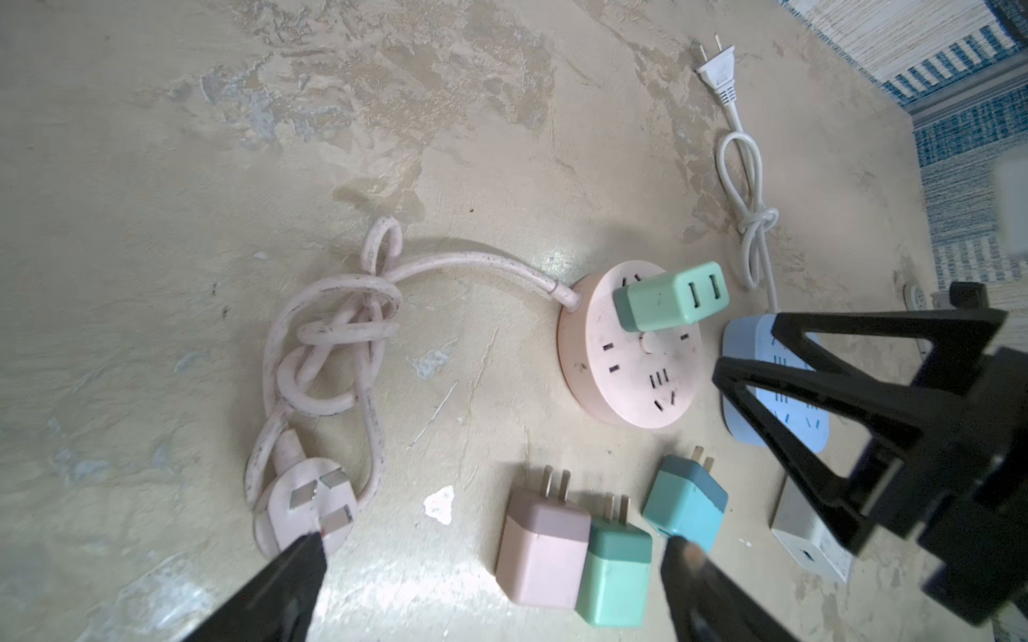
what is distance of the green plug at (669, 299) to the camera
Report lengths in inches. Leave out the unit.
7.3
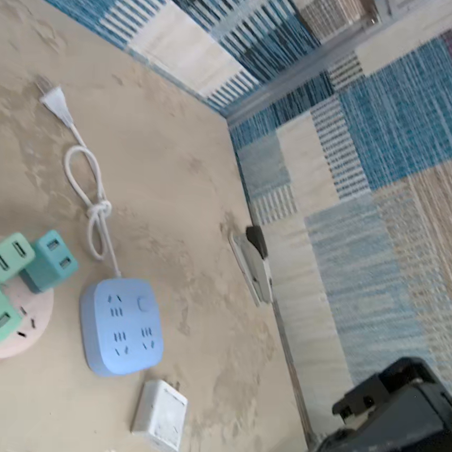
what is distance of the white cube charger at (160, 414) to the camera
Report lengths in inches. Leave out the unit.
15.8
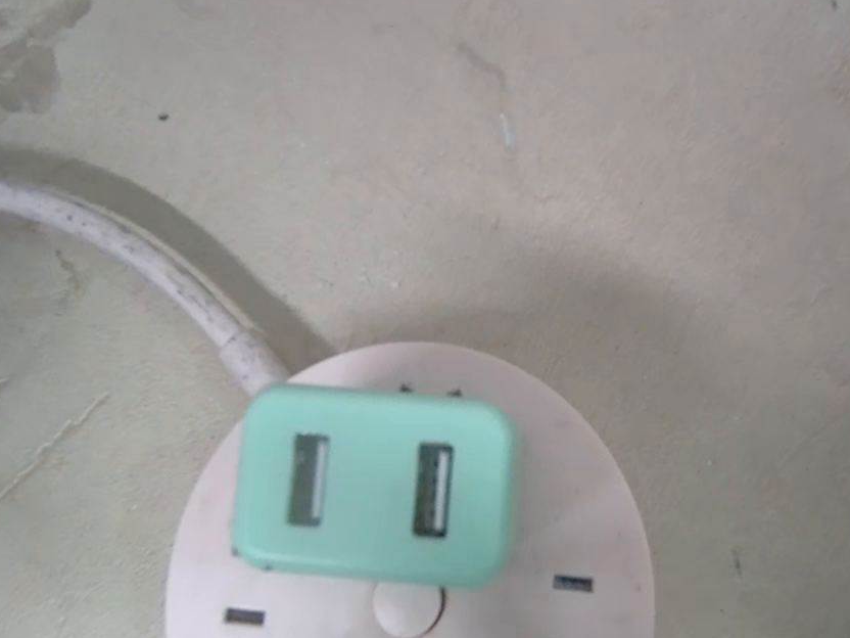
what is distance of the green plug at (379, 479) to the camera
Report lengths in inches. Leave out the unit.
3.9
